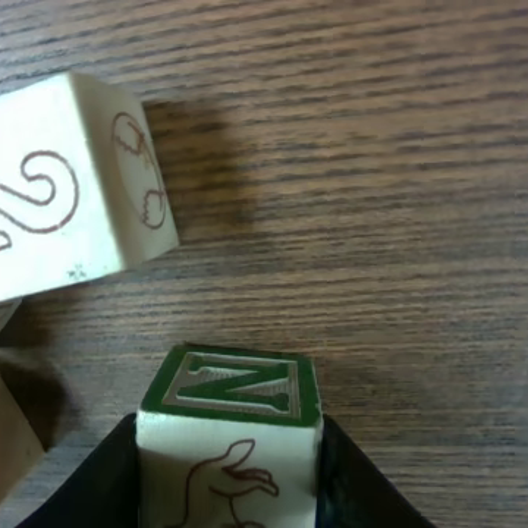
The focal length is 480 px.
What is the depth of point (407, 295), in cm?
9.5
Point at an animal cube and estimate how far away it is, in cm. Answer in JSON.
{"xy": [228, 420], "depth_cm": 7.7}
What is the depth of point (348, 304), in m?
0.097
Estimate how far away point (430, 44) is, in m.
0.085
